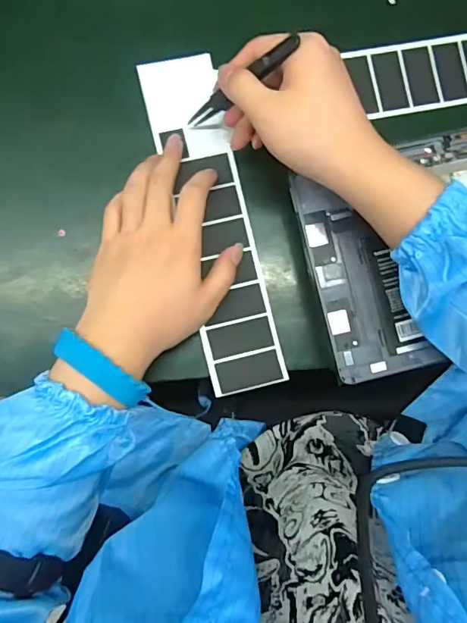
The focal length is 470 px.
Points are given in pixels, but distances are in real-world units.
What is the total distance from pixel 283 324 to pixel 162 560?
0.610ft

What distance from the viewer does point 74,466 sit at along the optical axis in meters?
0.291

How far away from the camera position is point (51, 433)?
0.962 ft

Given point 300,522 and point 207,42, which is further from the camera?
point 207,42

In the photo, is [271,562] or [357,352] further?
[357,352]

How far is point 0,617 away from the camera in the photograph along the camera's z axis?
11.06 inches

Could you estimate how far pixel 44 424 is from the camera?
0.964ft

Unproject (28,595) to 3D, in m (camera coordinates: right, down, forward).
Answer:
(-0.130, 0.181, 0.301)

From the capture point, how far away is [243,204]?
1.243ft

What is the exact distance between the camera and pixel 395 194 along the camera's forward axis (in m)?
0.290

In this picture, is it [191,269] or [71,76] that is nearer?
[191,269]

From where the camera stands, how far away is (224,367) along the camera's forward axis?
1.203ft

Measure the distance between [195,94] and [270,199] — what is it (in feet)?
0.339

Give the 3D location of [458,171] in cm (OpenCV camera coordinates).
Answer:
(17.4, -10.9, 36.7)

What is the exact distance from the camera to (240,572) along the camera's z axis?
23.8 cm

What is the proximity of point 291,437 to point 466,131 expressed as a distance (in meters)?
0.285

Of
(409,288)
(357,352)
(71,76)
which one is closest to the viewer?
(409,288)

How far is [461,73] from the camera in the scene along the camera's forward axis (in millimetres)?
401

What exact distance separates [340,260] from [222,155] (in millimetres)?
127

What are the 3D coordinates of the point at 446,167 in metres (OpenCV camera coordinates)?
(0.166, -0.112, 0.368)

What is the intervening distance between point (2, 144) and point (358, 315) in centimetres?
32.3

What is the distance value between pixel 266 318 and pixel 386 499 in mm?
152

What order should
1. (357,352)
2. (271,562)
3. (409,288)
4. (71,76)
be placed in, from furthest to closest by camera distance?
(71,76) > (357,352) > (409,288) > (271,562)
